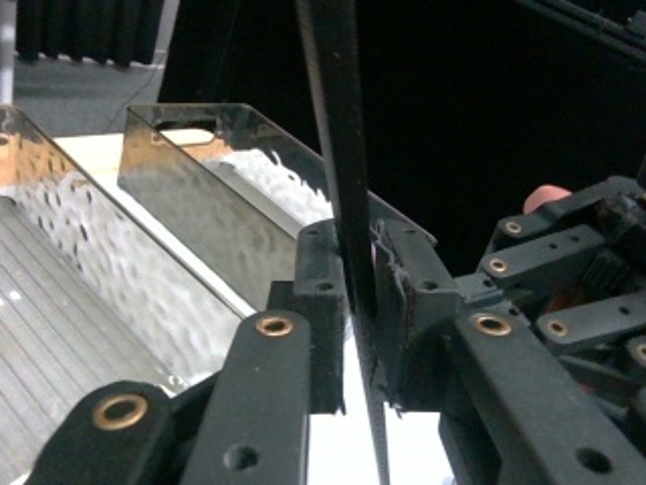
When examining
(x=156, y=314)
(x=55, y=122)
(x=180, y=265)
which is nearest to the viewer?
(x=180, y=265)

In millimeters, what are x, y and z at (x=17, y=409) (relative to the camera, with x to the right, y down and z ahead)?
(-154, 84, 216)

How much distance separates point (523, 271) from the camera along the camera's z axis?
0.461ft

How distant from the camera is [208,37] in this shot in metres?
1.34

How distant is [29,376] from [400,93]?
0.98 meters

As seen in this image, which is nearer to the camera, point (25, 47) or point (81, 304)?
point (81, 304)

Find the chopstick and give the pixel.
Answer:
(338, 152)

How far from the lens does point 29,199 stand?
0.31m

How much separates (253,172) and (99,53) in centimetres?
206.9

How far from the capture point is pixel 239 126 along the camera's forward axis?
482 mm

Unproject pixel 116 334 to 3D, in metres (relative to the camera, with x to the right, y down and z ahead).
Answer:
(-0.130, 0.058, 0.273)

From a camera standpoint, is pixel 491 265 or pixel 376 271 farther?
pixel 491 265

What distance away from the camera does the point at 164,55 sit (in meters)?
2.51

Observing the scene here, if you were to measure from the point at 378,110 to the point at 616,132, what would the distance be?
501 mm

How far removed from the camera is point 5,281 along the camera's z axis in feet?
0.88

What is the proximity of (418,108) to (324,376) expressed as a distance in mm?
1022

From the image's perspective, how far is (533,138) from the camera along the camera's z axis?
0.89 metres

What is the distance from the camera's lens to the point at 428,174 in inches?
40.60
